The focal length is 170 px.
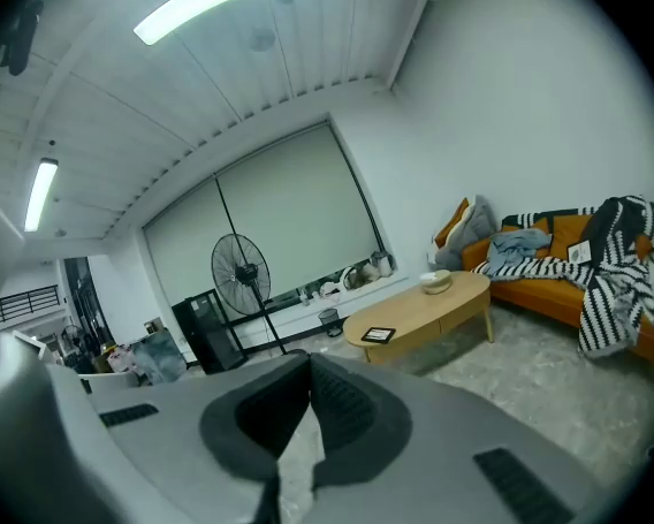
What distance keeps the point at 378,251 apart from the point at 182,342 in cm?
330.2

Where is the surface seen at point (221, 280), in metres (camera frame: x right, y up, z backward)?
(-0.934, -0.160, -1.375)

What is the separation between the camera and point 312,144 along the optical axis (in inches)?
79.83

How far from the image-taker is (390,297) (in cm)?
124.6

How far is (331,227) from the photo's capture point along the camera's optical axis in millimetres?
2143

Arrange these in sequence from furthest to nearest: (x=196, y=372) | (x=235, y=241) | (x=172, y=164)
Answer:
(x=196, y=372), (x=172, y=164), (x=235, y=241)

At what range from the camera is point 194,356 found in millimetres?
2059

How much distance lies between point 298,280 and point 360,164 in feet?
5.217

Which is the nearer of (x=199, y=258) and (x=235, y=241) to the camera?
(x=235, y=241)

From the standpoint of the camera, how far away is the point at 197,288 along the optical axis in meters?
2.128

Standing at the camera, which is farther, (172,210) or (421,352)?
(172,210)

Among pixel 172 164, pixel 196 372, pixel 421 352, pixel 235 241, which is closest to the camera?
pixel 421 352

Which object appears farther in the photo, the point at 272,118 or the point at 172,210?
the point at 172,210

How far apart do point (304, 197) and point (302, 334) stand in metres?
1.714

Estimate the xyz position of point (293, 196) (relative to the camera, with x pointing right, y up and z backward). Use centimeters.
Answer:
(-41.6, 82.7, -208.2)

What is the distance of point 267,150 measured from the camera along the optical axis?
6.594 ft

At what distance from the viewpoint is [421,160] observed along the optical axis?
6.063ft

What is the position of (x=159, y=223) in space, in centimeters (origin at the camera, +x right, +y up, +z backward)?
(-265.1, 64.6, -203.4)

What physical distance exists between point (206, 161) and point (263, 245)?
1.352m

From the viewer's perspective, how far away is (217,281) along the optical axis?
1354 millimetres

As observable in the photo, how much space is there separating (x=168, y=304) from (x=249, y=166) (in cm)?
253.6

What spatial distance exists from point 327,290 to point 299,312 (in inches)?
17.06

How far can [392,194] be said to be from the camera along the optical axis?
1893mm
